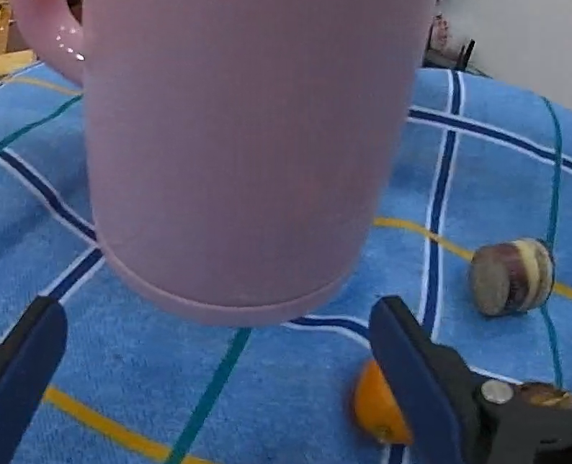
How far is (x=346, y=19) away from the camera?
4.20 inches

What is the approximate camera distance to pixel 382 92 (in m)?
0.133

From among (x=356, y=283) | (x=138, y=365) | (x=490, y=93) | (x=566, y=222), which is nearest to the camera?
(x=138, y=365)

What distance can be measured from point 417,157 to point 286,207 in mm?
141

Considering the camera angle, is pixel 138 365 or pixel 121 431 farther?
pixel 138 365

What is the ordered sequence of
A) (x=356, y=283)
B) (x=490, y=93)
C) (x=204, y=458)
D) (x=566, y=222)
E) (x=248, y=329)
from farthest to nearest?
(x=490, y=93) → (x=566, y=222) → (x=356, y=283) → (x=248, y=329) → (x=204, y=458)

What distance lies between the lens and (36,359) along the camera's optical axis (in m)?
0.081

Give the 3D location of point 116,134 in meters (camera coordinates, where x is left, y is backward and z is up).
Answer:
(0.056, -0.135, 0.032)

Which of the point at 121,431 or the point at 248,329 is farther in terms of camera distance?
the point at 248,329

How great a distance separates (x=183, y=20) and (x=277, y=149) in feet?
0.154

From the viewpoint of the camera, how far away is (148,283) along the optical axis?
173 mm

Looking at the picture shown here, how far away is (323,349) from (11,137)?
187mm

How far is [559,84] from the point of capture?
119.1 cm

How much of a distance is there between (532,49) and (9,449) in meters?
1.602

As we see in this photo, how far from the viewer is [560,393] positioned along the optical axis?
0.149m

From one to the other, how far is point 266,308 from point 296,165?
0.221 feet

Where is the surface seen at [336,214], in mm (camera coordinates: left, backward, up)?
(-19, -160, 6)

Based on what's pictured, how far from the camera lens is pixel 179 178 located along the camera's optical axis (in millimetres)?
137

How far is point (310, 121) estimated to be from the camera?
12.6 cm

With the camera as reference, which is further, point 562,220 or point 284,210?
point 562,220

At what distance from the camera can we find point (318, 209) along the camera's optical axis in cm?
15.2

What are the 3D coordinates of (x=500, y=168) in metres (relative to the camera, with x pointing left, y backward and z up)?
(-0.132, -0.246, 0.035)

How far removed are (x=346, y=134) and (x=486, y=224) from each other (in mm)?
148
